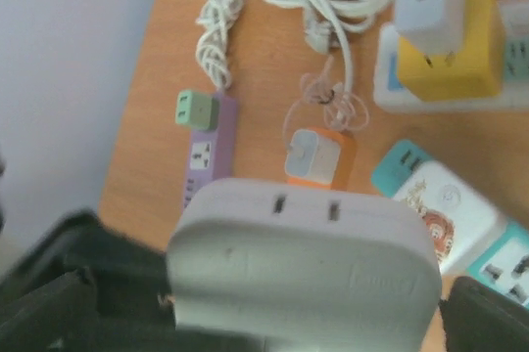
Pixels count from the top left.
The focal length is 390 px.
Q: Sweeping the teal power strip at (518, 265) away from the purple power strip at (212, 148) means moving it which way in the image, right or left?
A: Right.
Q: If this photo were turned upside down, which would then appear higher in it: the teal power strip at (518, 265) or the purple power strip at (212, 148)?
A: The teal power strip.
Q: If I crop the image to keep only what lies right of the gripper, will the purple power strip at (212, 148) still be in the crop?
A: No.
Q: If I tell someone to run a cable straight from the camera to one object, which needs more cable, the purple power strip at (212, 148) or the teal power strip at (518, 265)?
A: The purple power strip.
